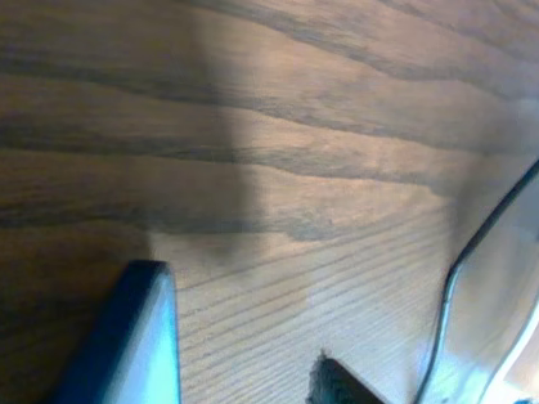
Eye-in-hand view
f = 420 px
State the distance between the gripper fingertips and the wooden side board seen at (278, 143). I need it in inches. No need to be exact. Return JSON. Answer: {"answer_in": 2}
